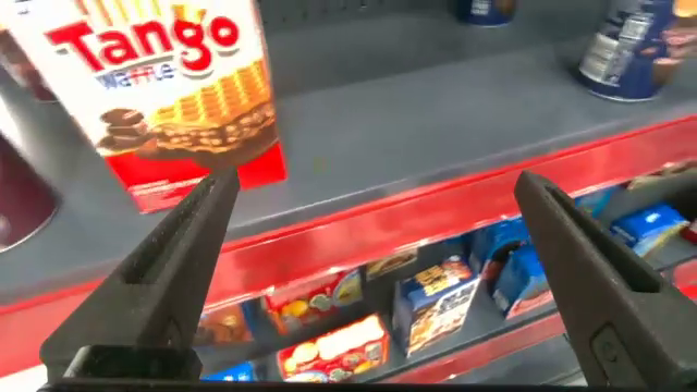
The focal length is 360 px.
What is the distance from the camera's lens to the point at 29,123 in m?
0.29

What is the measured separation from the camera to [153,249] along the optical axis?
0.09 meters

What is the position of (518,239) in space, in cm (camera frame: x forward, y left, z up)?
(54.0, -26.0, -5.6)

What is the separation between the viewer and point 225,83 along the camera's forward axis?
185mm

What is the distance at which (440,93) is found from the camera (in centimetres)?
30.7

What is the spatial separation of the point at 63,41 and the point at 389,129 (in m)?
0.20

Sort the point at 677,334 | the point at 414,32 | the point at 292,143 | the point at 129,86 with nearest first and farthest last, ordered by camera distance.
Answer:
1. the point at 677,334
2. the point at 129,86
3. the point at 292,143
4. the point at 414,32

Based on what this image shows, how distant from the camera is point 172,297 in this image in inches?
3.17

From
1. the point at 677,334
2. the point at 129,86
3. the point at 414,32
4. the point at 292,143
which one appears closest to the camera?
the point at 677,334

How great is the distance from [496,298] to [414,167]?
42.8 centimetres

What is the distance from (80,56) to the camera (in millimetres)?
157

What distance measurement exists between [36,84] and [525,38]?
0.47 meters

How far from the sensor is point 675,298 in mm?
75

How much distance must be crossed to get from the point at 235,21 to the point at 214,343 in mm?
496

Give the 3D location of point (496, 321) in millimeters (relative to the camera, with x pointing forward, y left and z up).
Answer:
(556, -232, -187)

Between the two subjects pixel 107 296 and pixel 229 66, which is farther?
pixel 229 66

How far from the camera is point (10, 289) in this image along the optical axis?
19.2 cm

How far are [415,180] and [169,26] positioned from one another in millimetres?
163

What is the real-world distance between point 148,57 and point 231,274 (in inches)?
4.95

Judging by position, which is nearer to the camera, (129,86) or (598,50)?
(129,86)

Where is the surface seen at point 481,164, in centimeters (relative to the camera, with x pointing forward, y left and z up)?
(24.7, -9.3, 2.6)

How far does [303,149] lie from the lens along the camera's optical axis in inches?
10.21

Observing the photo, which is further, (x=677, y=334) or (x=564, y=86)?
(x=564, y=86)
